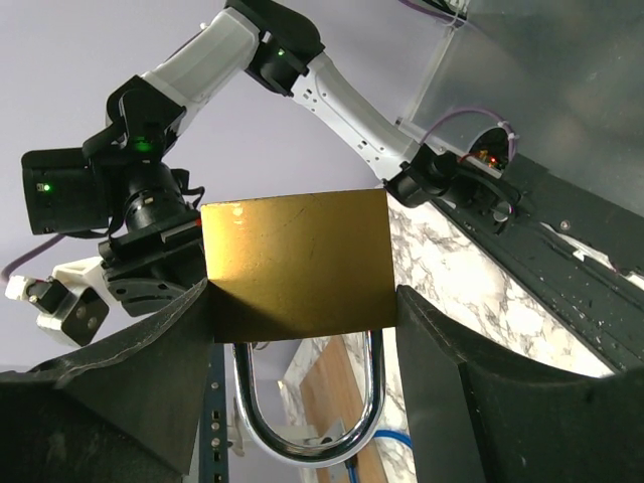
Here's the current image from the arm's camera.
The depth of pixel (17, 366) is 89.3 cm.
The estimated depth of pixel (430, 414) from the camera is 9.8 cm.
Pixel (529, 52) is at a depth of 59.9 cm.
distance from pixel (304, 51) to pixel (329, 39) is roughly 28.0 cm
Relative to the camera, pixel (304, 51) sits at a depth of 51.9 cm.
The vector from pixel (430, 414) to pixel (17, 366) has a length of 110.5 cm.
The estimated depth of pixel (107, 415) from the camera is 6.8 cm.
A string stretched from pixel (37, 120) to pixel (529, 52) would measure 82.5 cm.
